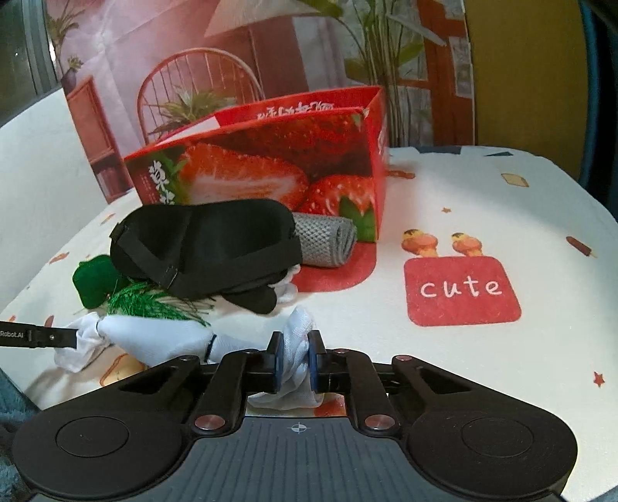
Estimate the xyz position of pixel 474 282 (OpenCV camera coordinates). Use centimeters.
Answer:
(14.8, 1.0, 20.6)

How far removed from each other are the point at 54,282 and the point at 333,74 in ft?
2.343

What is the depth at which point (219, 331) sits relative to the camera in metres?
0.226

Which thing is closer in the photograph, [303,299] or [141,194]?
[303,299]

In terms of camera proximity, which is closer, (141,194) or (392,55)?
(141,194)

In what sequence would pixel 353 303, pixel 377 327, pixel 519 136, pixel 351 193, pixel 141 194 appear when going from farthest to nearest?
pixel 519 136 > pixel 141 194 > pixel 351 193 > pixel 353 303 > pixel 377 327

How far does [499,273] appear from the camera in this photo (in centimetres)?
20.4

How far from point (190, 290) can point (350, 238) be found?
0.491ft

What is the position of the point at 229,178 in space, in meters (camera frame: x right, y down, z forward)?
(-0.067, -0.092, 0.278)

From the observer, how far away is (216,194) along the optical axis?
0.296 metres

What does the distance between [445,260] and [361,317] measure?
0.099m

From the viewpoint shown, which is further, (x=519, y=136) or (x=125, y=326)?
(x=519, y=136)

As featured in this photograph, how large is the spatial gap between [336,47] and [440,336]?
631 millimetres

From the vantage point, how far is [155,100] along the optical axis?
65.7 cm

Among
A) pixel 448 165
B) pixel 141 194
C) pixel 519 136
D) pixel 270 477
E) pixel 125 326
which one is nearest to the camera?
pixel 270 477

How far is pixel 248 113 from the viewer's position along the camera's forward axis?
44.4 centimetres

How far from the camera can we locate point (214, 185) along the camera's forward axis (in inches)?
11.39

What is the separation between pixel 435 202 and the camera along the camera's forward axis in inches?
12.33

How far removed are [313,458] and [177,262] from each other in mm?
250

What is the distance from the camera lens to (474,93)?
473mm

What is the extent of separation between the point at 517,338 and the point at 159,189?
1.295 feet

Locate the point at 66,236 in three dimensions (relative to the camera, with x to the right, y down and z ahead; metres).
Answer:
(-1.026, -0.150, 0.988)

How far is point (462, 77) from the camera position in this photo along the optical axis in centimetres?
45.9
